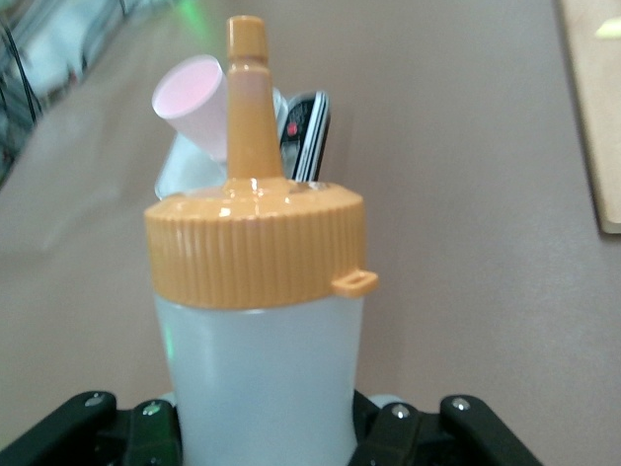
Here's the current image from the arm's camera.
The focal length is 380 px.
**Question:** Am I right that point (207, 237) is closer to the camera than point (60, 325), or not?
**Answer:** yep

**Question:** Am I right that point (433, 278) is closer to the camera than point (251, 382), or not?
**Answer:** nope

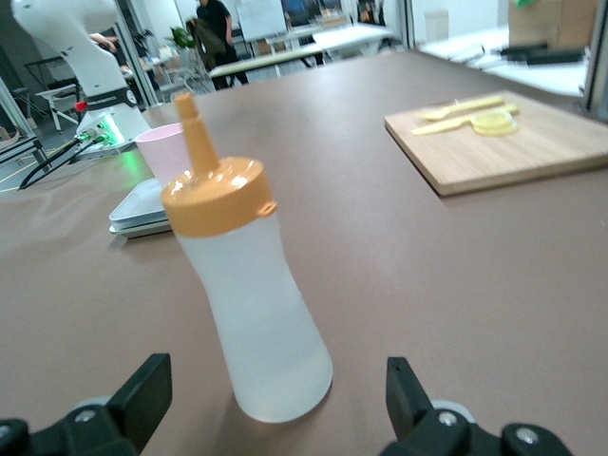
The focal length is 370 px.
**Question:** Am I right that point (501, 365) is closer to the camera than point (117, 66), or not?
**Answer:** yep

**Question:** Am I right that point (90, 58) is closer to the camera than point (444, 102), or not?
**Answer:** nope

